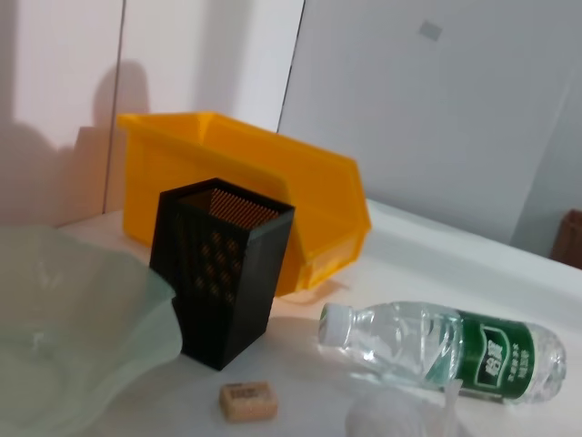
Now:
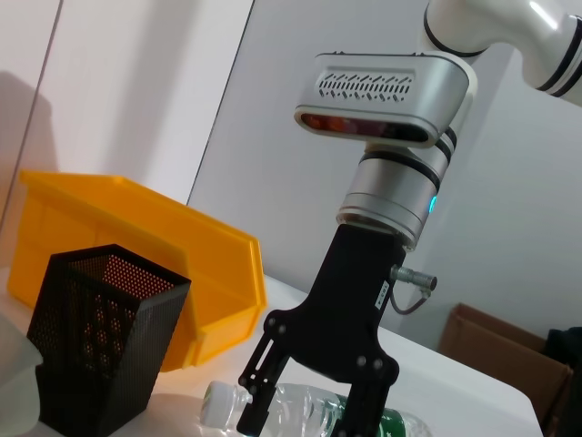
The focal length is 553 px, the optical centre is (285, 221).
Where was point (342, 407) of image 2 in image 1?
[463, 321]
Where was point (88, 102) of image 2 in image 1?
[172, 39]
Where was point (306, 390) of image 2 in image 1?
[422, 306]
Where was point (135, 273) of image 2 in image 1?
[239, 204]
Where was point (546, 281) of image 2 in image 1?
out of view
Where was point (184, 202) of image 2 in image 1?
[275, 130]
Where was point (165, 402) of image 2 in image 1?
[282, 325]
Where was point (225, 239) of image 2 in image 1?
[323, 163]
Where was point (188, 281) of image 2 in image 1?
[292, 208]
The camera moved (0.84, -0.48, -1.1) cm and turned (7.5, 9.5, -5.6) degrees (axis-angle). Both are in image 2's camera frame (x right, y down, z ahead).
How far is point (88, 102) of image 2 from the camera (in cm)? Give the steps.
Same point in image 1: (172, 39)
Lens distortion: small
Without the rotation = (172, 39) rotated by (-7.5, -9.5, 5.6) degrees = (94, 95)
Shift in y = 95 - 102 = -7 px, too small to triangulate
Estimated depth ~ 60.2 cm
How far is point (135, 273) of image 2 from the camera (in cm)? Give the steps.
Same point in image 1: (239, 204)
Lens distortion: small
Without the rotation = (239, 204) rotated by (-7.5, -9.5, 5.6) degrees = (142, 268)
Shift in x = 142 - 135 = 7 px, too small to triangulate
Estimated depth ~ 42.1 cm
